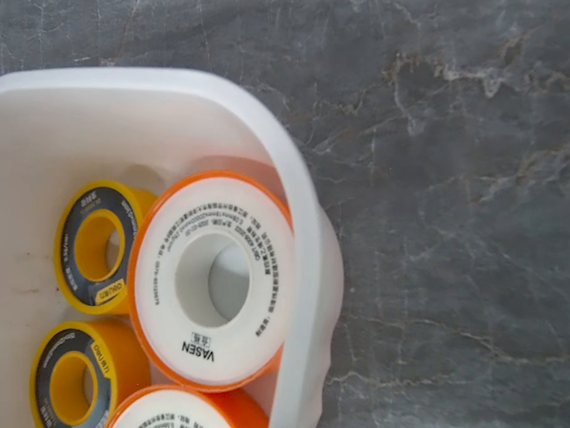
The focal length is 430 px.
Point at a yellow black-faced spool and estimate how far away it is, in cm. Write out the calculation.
Location: (106, 213)
Edges: (83, 311), (113, 182)
Span in pixels = √((113 - 83)² + (311 - 182)²) = 132 px
True span ≈ 5.3 cm
Depth = focal length × true span / span in pixels = 430 × 5.3 / 132 = 17.3 cm
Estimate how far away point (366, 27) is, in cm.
15.8
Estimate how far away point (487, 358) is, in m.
0.134
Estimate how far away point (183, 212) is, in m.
0.155
